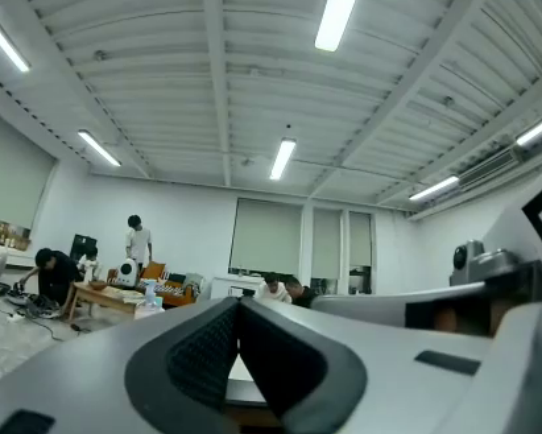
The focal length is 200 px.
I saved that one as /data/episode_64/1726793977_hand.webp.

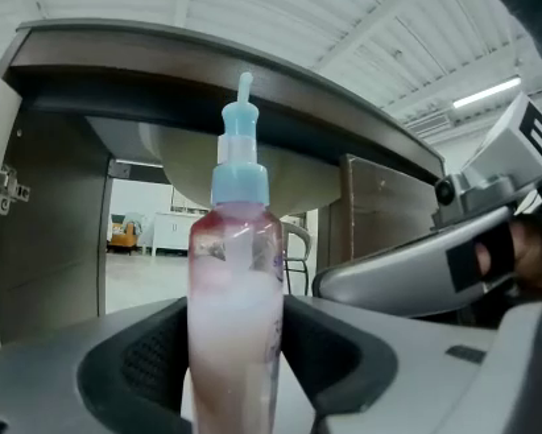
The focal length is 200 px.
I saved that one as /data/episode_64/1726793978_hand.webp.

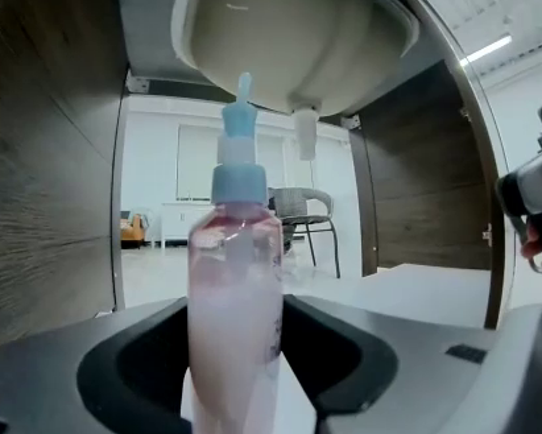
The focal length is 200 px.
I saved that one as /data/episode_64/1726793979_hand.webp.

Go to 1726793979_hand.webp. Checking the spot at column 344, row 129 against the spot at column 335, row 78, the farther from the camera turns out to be the spot at column 344, row 129.
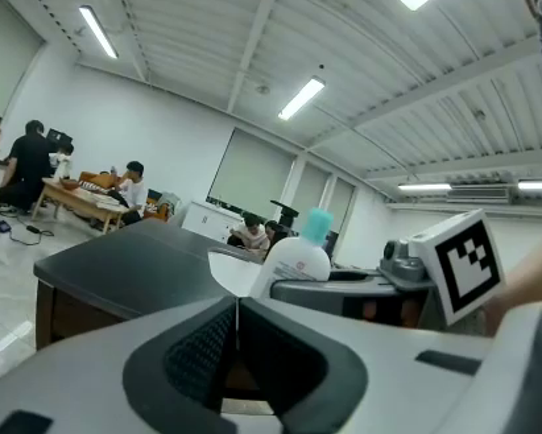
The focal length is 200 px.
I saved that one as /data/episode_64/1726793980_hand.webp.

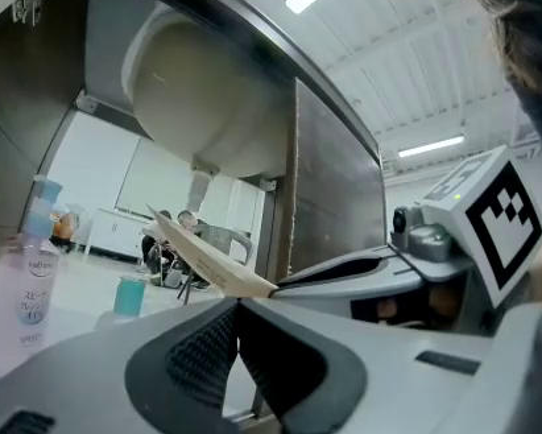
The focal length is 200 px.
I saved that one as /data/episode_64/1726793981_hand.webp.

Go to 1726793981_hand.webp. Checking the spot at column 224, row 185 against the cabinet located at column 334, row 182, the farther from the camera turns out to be the spot at column 224, row 185.
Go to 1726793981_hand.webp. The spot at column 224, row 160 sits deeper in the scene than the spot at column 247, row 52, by 0.18 meters.
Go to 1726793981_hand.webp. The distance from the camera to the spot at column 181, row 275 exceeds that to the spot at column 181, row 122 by 1.55 meters.
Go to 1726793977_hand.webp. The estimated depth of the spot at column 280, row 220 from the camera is 4.56 meters.
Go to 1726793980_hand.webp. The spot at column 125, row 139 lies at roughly 3.11 meters from the camera.
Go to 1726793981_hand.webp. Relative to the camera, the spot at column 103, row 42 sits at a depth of 0.23 meters.
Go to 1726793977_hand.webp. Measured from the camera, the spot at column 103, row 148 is 2.48 meters away.
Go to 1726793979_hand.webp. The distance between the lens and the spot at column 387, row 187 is 0.61 meters.
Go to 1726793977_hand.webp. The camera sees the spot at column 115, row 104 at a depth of 1.99 meters.
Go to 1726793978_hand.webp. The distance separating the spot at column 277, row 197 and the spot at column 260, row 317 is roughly 0.27 meters.
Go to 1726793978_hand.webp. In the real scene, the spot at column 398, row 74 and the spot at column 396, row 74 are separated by 0.05 meters, point to point.
